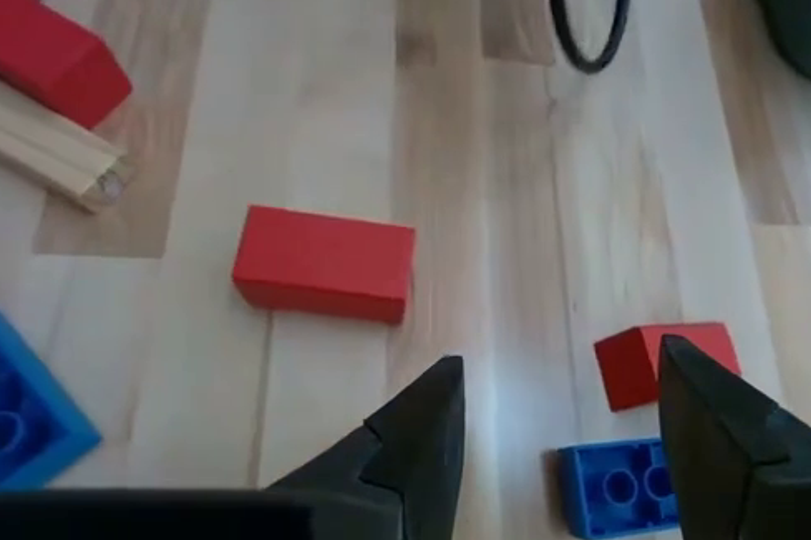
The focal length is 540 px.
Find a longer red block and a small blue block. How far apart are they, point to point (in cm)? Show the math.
Longer red block: pixel (9, 35), depth ≈ 19.6 cm
Small blue block: pixel (617, 496), depth ≈ 19.2 cm
Gap across the image ≈ 27.8 cm
Depth gap = 19.6 − 19.2 = 0.4 cm
Straight-line distance = √(gap across the image² + depth gap²) = √(27.8² + 0.4²) = 27.8 cm
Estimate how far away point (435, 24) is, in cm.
27.2
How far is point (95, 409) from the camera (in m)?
0.187
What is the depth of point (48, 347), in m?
0.191
